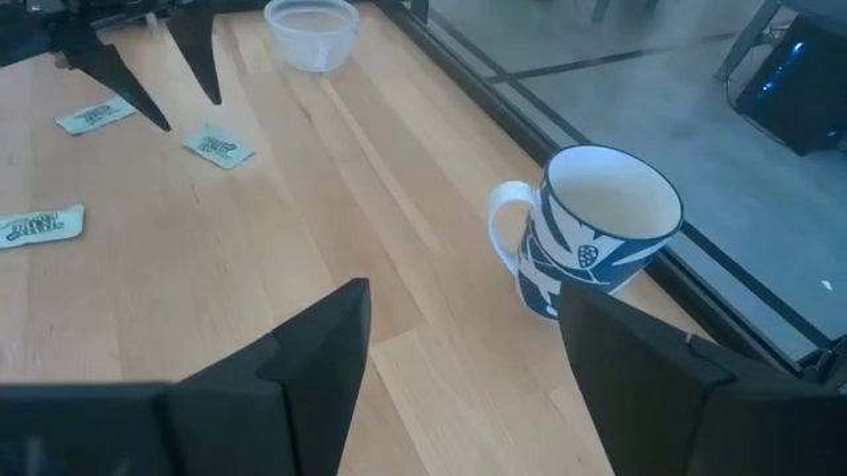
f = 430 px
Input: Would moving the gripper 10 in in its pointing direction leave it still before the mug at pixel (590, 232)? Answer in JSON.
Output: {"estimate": false}
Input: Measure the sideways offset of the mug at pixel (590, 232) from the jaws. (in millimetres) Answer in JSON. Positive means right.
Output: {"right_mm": 83}
